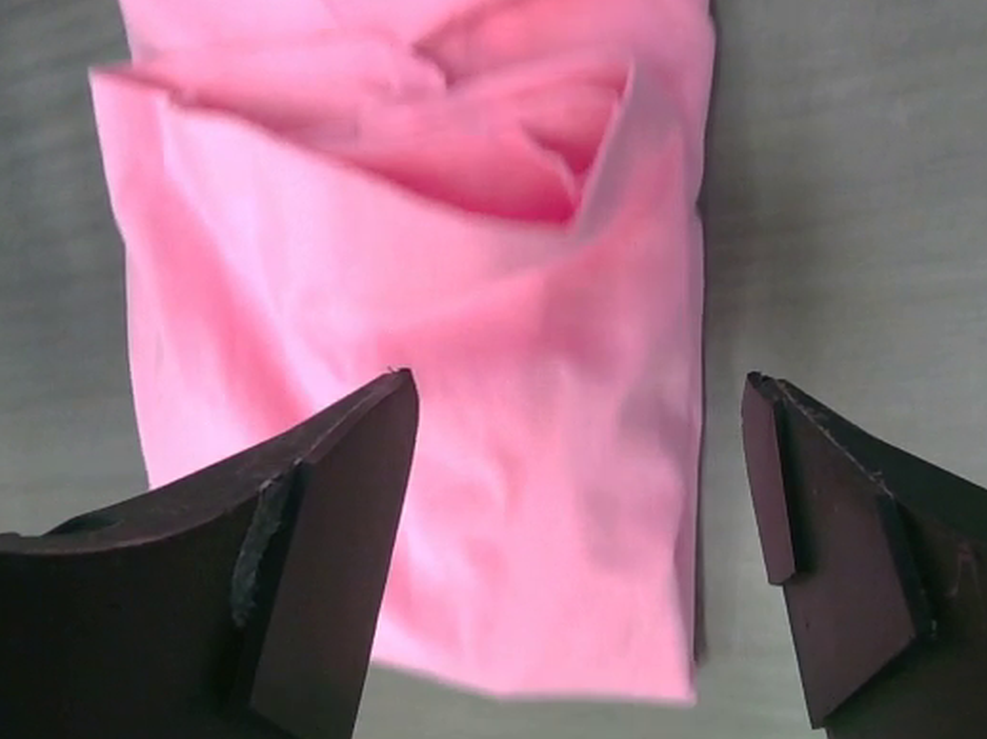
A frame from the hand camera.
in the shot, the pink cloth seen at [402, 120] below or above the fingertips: above
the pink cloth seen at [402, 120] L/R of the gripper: left
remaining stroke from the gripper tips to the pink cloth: 10 centimetres
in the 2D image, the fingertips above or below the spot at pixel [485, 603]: above
